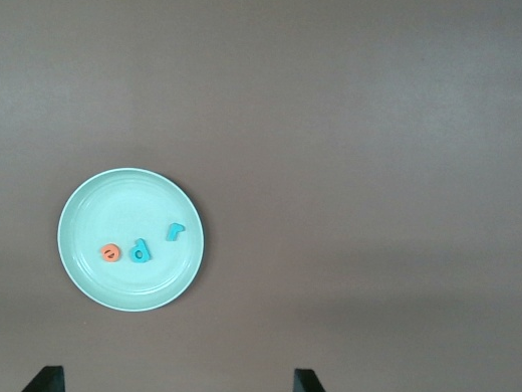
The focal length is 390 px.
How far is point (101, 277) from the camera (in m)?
0.554
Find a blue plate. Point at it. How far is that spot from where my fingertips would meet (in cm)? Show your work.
Where the fingertips would meet: at (182, 377), depth ≈ 16.4 cm
Blue plate: at (133, 209), depth ≈ 53.8 cm
Ahead = object depth - fingertip depth = 53.8 - 16.4 = 37.4 cm
Right of the fingertips ≈ -9.3 cm
Down from the fingertips ≈ -9.6 cm
Distance = sqrt(ahead^2 + right^2 + down^2) = sqrt(37.4^2 + (-9.3)^2 + (-9.6)^2) = 39.7 cm
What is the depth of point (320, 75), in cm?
50.2
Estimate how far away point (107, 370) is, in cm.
59.3
